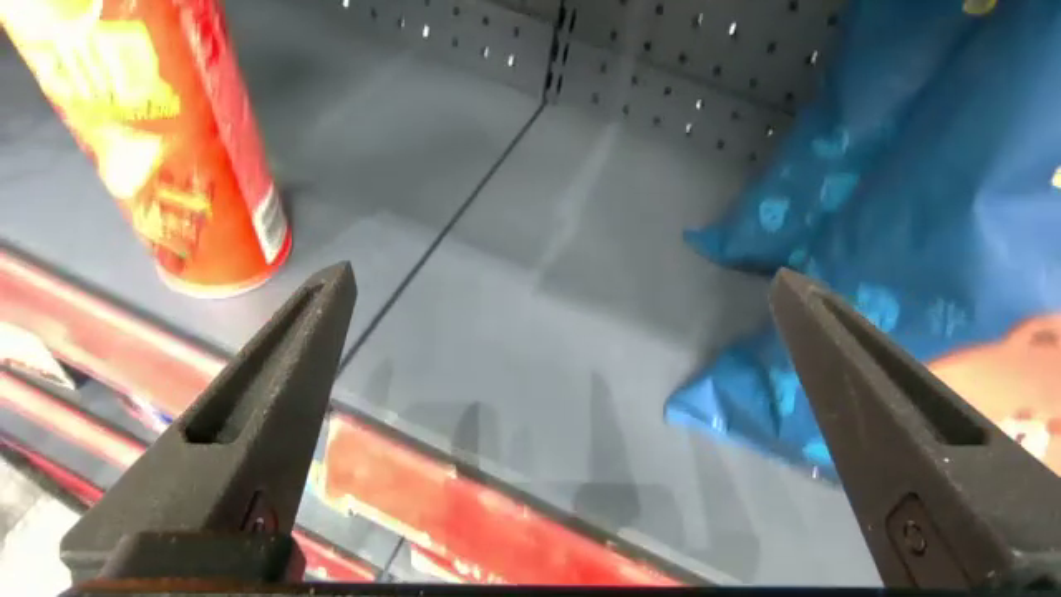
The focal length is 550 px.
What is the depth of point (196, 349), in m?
0.268
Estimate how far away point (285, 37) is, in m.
0.459
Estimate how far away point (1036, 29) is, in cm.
17.9
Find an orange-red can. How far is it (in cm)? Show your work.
Location: (164, 151)
Opposite edges: (94, 165), (241, 72)
Size in the image = √((241 − 94)² + (165 − 72)²) = 174 px
Physical size ≈ 7.2 cm
Depth = focal length × physical size / size in the image = 550 × 7.2 / 174 = 22.8 cm
